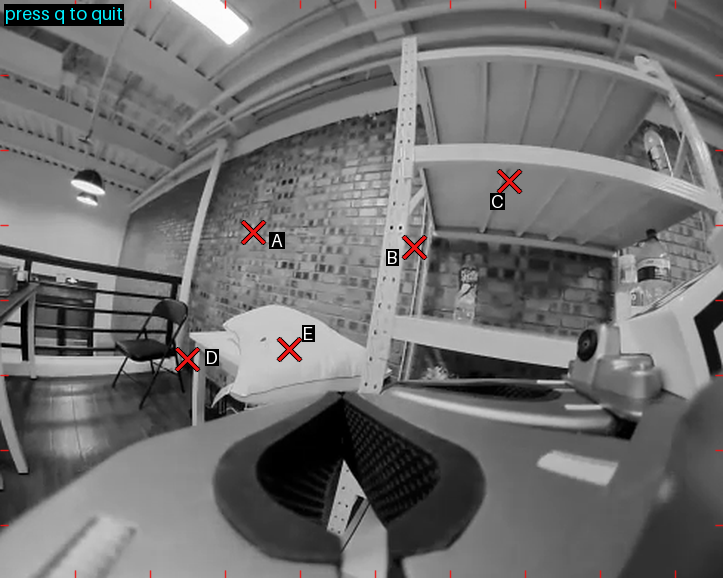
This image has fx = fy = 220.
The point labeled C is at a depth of 54.6 cm.
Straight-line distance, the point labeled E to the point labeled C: 76.3 cm.
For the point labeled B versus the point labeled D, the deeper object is the point labeled D.
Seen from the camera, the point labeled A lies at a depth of 168.1 cm.
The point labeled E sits 53.8 cm from the camera.
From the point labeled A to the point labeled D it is 162.6 cm.
